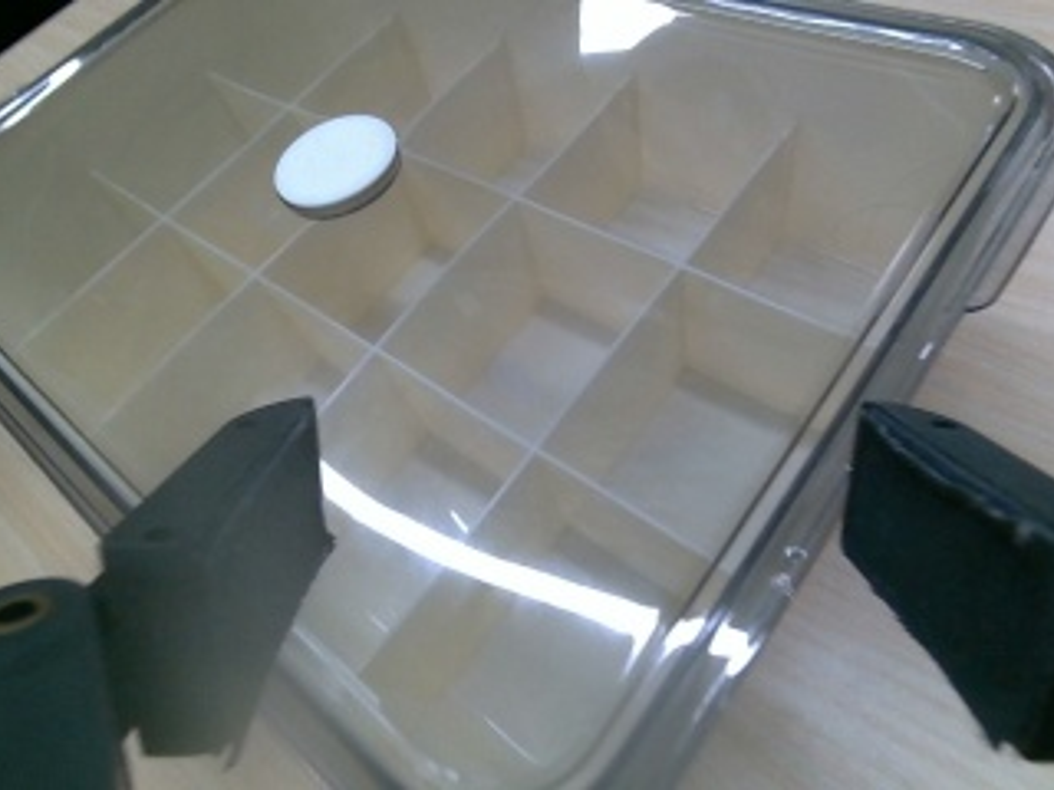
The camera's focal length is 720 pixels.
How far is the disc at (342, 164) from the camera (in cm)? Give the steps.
Actual size ≈ 3.5 cm
Edges: (278, 197), (396, 138)
Size in pixels = sqrt((396 - 278)^2 + (197 - 138)^2) = 132 px
Depth = focal length * actual size / size in pixels = 720 * 3.5 / 132 = 19.1 cm
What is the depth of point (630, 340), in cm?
18.5
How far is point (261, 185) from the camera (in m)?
0.269
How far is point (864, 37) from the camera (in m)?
0.178
